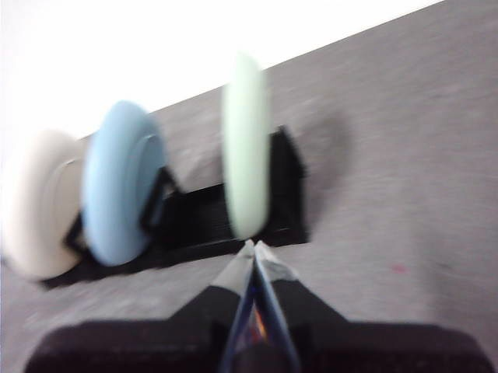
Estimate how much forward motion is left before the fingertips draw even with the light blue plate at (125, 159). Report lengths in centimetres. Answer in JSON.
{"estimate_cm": 22.2}
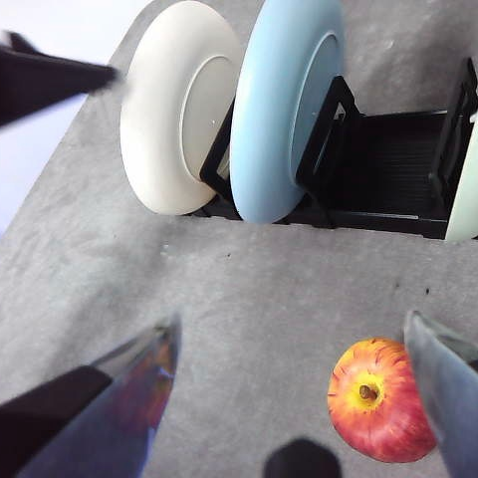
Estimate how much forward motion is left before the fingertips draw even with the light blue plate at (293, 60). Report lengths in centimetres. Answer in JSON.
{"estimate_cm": 18.8}
